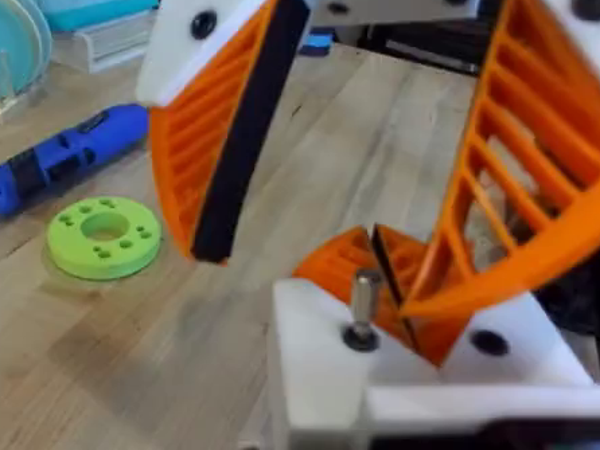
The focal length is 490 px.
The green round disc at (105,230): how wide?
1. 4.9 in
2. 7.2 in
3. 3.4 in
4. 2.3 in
3.
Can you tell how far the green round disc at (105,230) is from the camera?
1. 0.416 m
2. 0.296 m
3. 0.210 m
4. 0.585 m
1.
